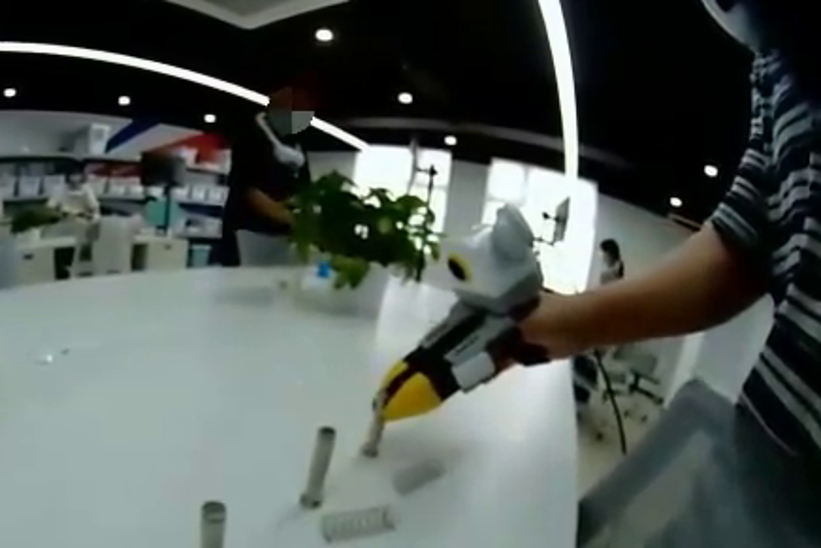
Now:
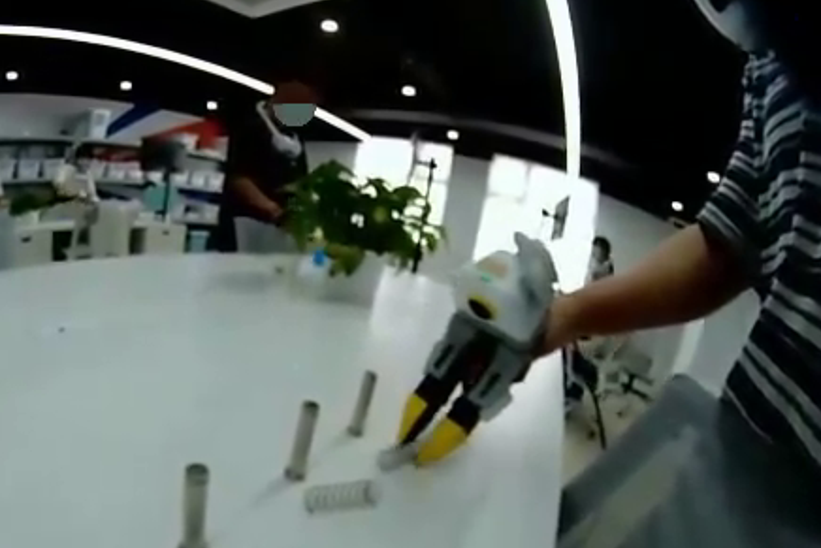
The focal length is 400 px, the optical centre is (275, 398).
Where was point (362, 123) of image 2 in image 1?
[360, 132]
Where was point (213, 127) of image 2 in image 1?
[212, 140]
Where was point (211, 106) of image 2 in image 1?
[209, 119]
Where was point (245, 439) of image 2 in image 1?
[258, 465]
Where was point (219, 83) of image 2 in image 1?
[216, 96]
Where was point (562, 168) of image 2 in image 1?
[560, 170]
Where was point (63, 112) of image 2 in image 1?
[62, 128]
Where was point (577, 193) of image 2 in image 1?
[576, 194]
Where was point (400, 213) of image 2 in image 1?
[404, 223]
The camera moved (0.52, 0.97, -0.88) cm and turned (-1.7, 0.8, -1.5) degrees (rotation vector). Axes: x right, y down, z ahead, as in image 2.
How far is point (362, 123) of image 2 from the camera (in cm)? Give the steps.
In image 1: (360, 132)
Lens distortion: too large to triangulate
Depth by eye: about 448.5 cm
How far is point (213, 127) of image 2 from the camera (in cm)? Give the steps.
In image 1: (212, 140)
Lens distortion: too large to triangulate
Depth by eye: about 450.4 cm
